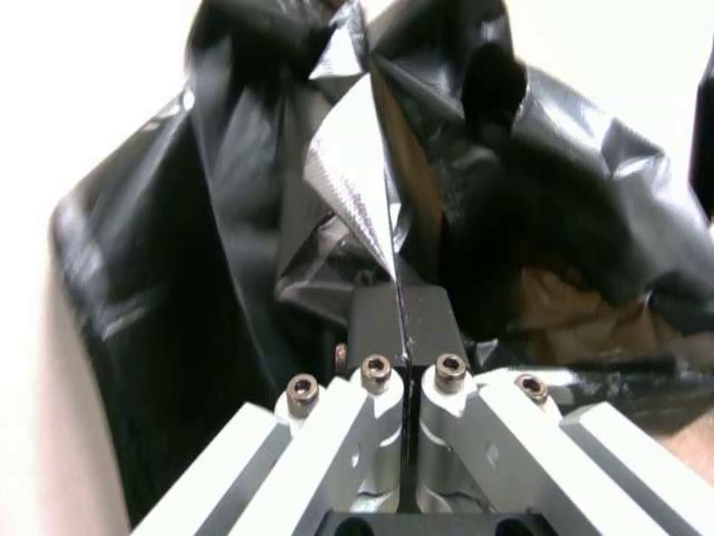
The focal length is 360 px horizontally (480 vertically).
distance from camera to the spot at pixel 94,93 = 213 millimeters
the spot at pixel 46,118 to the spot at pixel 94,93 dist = 26 millimeters
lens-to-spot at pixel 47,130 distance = 203 millimeters
